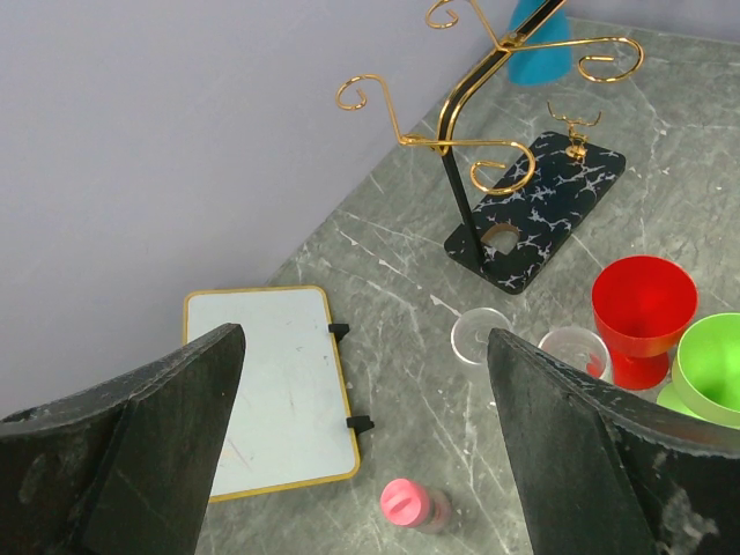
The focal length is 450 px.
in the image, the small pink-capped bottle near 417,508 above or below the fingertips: below
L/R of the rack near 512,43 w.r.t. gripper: right
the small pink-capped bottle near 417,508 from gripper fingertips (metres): 0.341
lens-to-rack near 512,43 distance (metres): 0.453
